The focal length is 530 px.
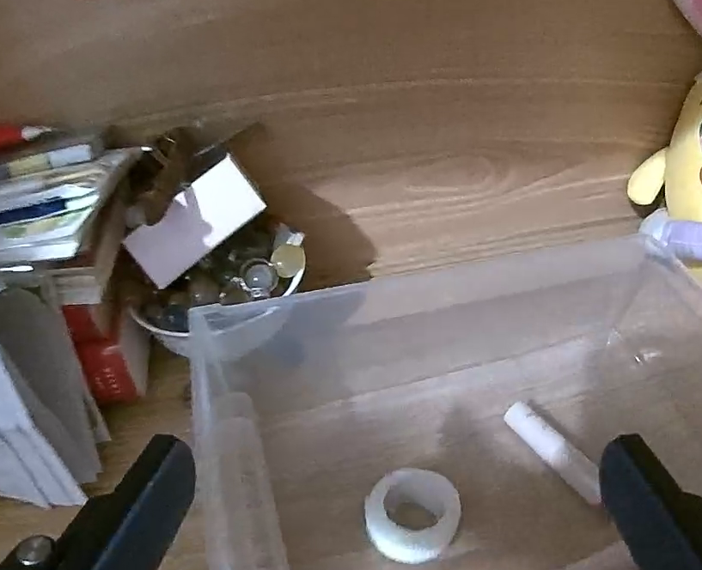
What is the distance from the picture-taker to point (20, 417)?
7.38 inches

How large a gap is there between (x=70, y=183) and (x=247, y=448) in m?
0.150

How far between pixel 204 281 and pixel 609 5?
32.6 centimetres

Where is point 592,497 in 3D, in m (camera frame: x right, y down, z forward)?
(0.115, 0.103, 0.221)

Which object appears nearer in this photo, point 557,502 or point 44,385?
point 44,385

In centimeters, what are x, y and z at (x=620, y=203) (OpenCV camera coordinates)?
(23.3, -7.2, 41.2)

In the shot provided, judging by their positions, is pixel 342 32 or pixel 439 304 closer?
pixel 439 304

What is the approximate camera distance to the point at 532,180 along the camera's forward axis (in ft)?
1.256

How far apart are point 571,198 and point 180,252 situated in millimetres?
306

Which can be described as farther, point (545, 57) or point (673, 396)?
point (545, 57)

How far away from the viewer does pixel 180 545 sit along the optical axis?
0.222 m

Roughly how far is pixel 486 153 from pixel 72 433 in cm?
31.7

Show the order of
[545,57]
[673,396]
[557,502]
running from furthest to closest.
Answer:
[545,57], [673,396], [557,502]

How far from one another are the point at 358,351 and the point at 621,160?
28.4 cm

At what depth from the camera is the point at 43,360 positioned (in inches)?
8.21

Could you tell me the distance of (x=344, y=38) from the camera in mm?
292

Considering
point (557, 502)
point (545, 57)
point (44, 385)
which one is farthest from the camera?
point (545, 57)

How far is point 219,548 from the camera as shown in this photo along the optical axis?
0.146 meters

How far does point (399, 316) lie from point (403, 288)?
0.059ft

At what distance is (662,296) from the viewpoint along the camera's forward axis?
10.59 inches

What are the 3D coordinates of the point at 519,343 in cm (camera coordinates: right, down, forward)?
(10.0, 3.5, 30.3)

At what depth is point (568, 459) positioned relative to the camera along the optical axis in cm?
23.2

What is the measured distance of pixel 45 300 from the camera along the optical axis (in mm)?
216
